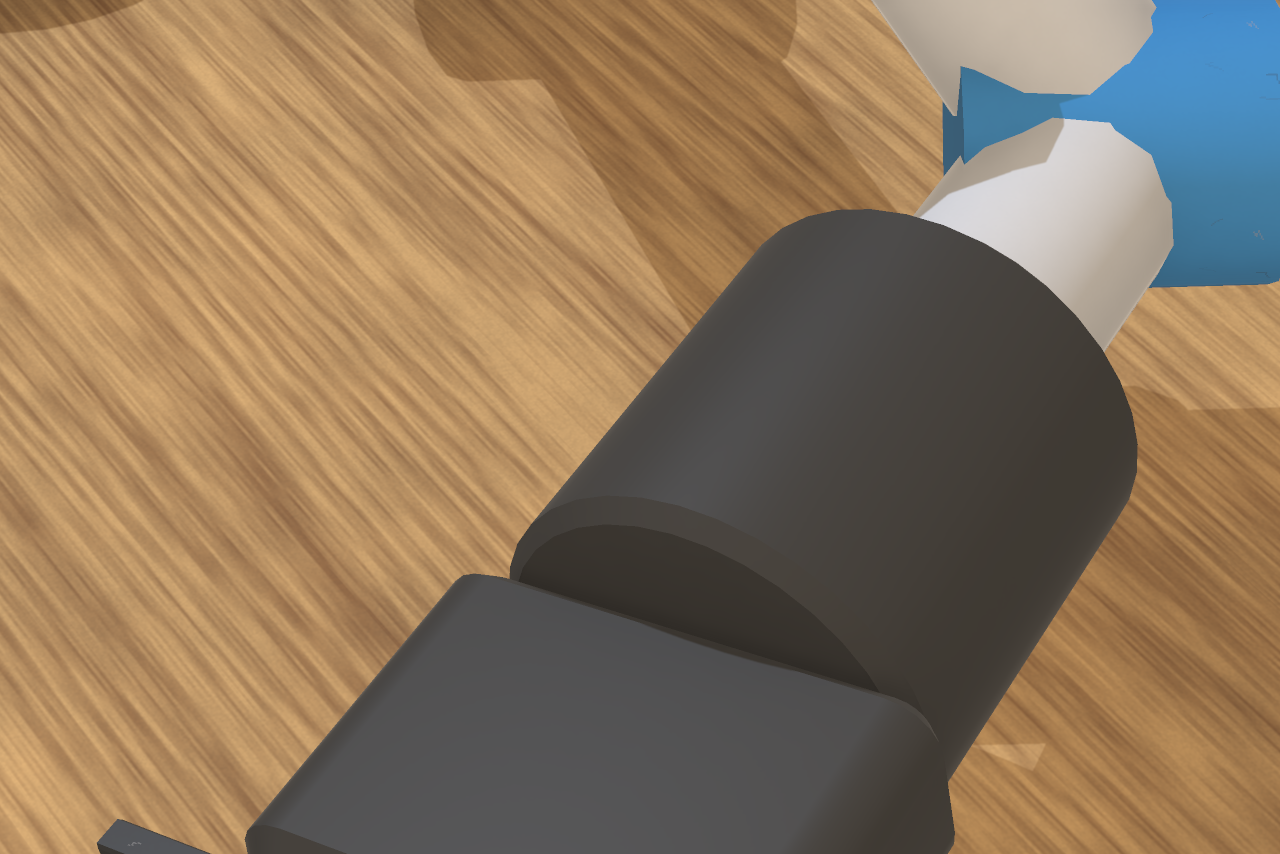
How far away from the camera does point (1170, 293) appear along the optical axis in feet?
2.008

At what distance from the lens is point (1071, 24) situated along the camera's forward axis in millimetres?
513

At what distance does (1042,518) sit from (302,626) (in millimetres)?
172

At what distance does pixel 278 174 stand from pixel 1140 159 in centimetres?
21.0

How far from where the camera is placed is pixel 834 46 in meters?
0.661

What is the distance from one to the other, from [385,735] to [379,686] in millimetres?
11

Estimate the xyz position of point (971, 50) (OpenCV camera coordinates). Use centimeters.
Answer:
(5.7, -6.5, 51.6)

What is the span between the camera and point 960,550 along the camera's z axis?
440mm

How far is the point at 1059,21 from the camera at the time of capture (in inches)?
20.17

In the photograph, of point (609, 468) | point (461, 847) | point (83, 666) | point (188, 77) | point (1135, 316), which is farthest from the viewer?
point (188, 77)

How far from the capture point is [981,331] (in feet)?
1.504

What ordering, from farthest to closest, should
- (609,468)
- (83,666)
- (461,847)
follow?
(83,666)
(609,468)
(461,847)

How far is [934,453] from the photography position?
44.3cm

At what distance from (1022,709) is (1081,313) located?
9.0 centimetres

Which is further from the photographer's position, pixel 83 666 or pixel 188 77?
pixel 188 77

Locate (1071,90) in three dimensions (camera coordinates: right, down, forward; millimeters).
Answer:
(75, -58, 516)

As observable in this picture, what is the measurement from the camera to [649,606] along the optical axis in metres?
0.445

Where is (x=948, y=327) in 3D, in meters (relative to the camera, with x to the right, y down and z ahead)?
(0.047, -0.015, 0.457)

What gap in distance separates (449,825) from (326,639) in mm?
154

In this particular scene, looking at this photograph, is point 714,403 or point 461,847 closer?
point 461,847

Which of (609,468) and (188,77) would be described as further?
(188,77)

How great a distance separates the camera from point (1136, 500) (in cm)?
58.0

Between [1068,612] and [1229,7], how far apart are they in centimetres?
11.8
